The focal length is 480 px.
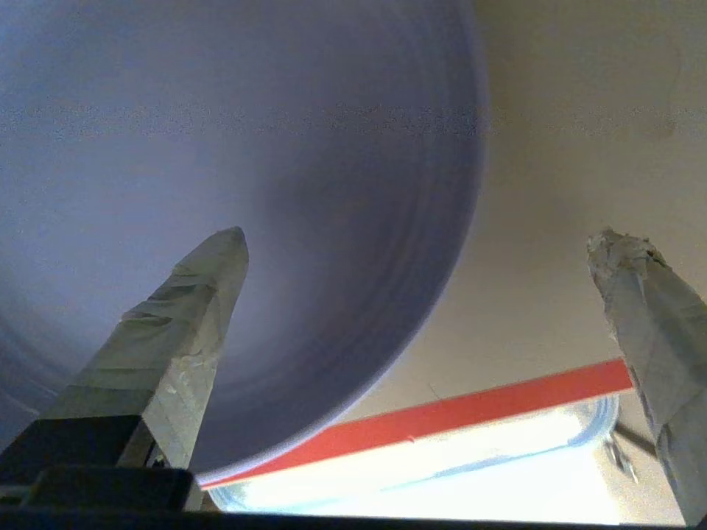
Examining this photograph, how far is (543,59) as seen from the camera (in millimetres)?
160

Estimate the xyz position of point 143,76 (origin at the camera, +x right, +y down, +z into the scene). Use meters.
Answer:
(-0.078, -0.070, 0.182)

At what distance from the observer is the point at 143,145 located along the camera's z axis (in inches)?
7.07

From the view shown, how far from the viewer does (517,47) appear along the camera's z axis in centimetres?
16.2

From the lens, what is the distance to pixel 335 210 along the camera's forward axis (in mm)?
160

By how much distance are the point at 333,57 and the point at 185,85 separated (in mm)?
57

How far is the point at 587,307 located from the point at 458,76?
0.275 feet

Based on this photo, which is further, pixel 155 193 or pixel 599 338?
pixel 155 193

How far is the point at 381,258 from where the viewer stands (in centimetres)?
15.2

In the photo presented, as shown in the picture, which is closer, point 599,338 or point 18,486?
point 18,486

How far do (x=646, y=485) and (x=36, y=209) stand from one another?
18.27 inches

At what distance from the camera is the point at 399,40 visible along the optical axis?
159mm

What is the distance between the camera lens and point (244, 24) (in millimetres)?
180

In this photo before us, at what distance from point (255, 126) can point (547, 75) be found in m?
0.104

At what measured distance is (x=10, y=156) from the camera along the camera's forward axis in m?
0.182

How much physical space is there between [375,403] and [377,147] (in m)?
0.083

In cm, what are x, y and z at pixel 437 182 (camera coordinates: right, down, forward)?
(2.7, -2.6, 15.0)

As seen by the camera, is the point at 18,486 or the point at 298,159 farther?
the point at 298,159

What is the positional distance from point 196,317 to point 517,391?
9.5 centimetres

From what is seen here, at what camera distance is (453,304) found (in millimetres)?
152

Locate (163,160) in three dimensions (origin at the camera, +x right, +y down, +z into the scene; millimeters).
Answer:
(-69, -38, 178)

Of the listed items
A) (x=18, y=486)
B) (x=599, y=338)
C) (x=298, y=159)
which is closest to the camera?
(x=18, y=486)

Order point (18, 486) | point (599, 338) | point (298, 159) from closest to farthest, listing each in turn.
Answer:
point (18, 486)
point (599, 338)
point (298, 159)
